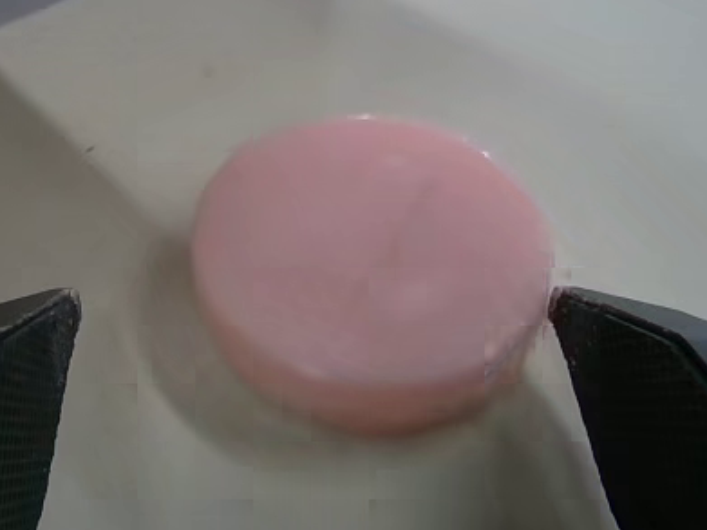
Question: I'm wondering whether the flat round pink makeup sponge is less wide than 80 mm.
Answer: yes

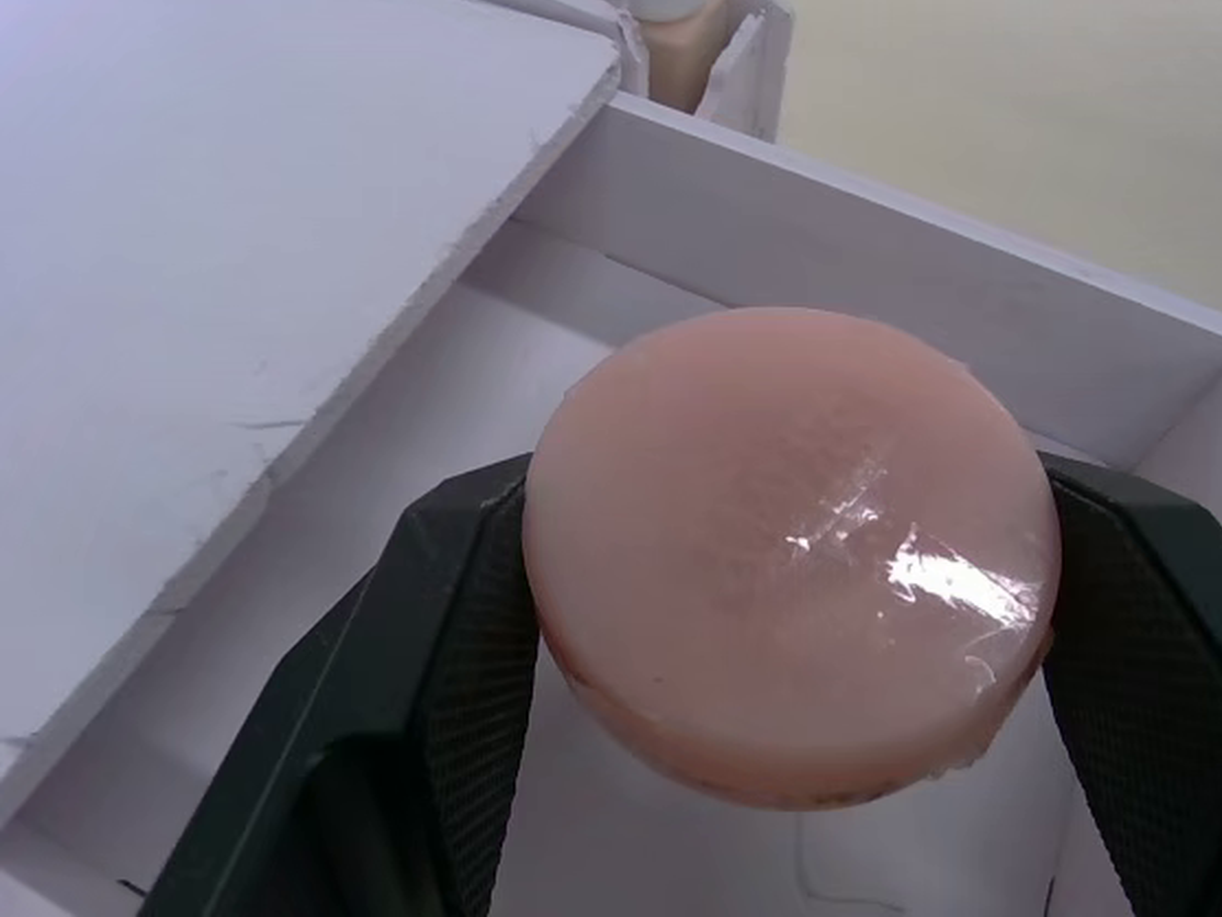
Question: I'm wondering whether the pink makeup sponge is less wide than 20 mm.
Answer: no

